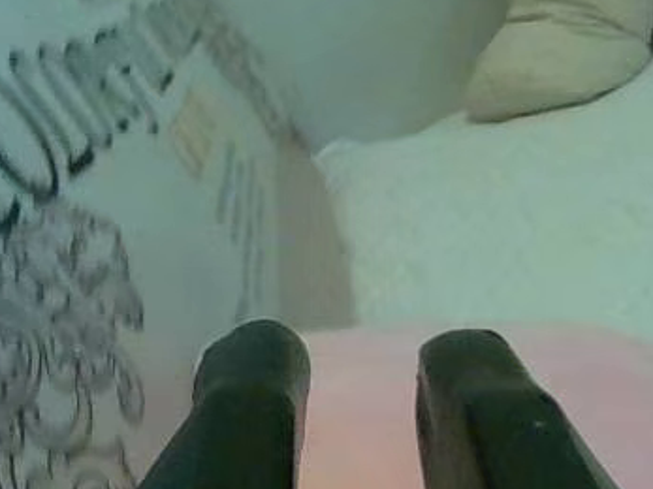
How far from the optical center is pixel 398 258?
0.721 metres

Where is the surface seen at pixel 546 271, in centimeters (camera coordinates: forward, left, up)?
(60.3, -17.2, -2.2)

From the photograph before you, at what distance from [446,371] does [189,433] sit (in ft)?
0.107

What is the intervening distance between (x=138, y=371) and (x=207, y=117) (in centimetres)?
39.1

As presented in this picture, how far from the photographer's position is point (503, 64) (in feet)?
3.113

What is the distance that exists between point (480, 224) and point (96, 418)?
1.783 ft

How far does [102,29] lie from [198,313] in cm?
21.7

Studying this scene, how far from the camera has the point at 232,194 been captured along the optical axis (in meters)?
0.581

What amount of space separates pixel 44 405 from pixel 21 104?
14.5 centimetres

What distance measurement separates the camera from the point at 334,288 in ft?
2.211

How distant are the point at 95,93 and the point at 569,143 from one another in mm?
568

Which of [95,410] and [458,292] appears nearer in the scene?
[95,410]

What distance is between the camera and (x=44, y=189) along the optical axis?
28.1 cm

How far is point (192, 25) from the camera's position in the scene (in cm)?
78.9

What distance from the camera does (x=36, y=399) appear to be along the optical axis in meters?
0.208

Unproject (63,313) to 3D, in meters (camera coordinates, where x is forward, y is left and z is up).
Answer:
(0.246, 0.086, -0.023)

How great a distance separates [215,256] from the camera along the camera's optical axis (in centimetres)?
44.0

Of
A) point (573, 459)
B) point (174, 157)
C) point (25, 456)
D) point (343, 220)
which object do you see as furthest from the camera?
point (343, 220)

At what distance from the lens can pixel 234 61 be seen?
0.932m

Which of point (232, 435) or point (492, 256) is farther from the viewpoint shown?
point (492, 256)

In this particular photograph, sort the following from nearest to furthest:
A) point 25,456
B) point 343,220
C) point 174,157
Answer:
point 25,456 < point 174,157 < point 343,220

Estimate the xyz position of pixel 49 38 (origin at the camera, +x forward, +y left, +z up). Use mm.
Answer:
(378, 137, 102)

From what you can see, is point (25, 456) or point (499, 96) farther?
point (499, 96)
